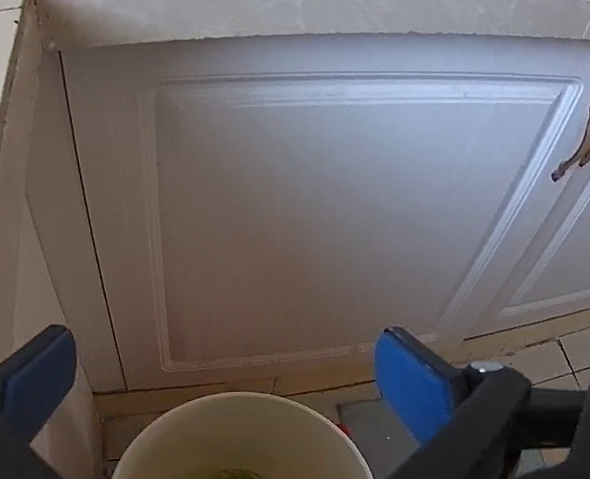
shallower of the point at [479, 230] and the point at [322, 354] - The point at [479, 230].
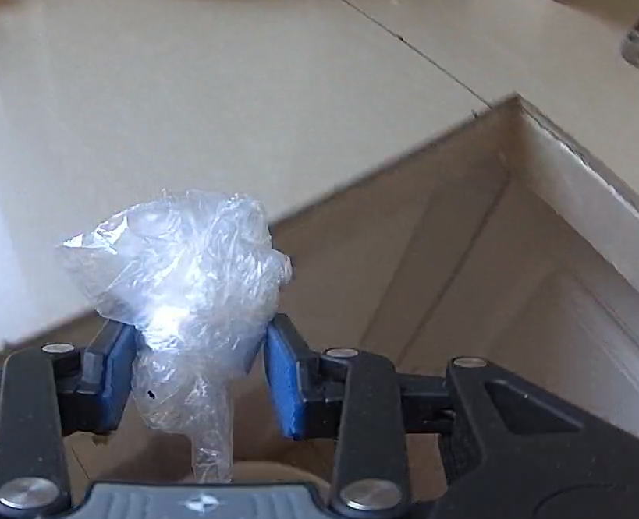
shallower of the point at [53, 144] and the point at [196, 315] - The point at [196, 315].
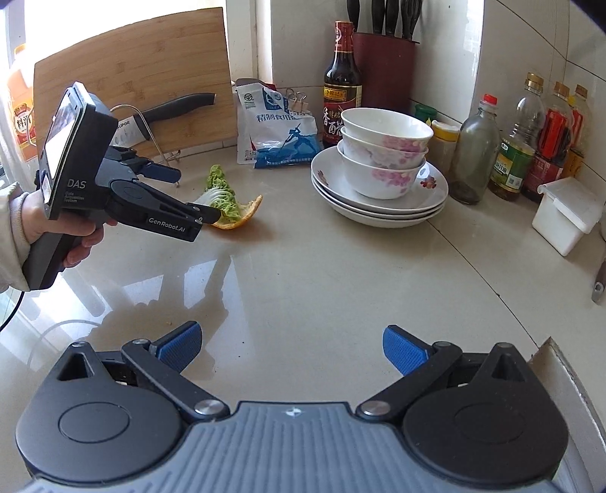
shallower of the point at [133, 221] and the point at [77, 332] - The point at [133, 221].
